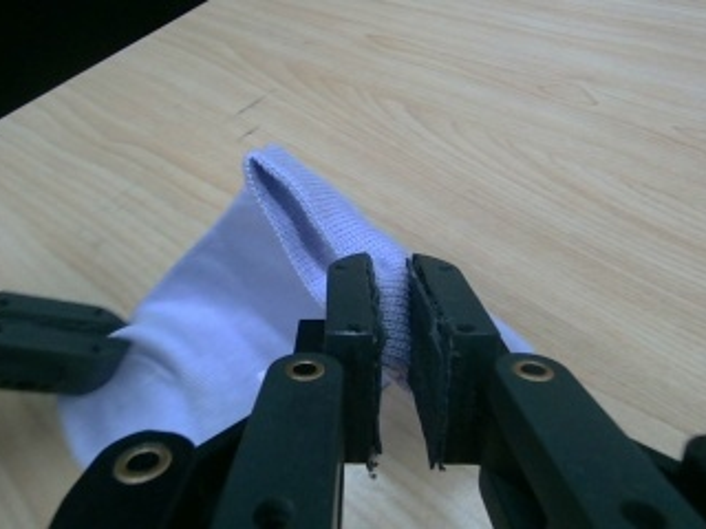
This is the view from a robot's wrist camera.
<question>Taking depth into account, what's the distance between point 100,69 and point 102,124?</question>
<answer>About 7.6 centimeters</answer>
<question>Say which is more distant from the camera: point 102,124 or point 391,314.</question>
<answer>Point 102,124</answer>
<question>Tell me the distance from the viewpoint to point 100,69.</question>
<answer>About 34.1 centimeters</answer>
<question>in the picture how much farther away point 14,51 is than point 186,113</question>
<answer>About 10.3 centimeters</answer>
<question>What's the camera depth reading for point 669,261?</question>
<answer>About 18.3 centimeters</answer>
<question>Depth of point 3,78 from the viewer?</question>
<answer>About 39.2 centimeters</answer>
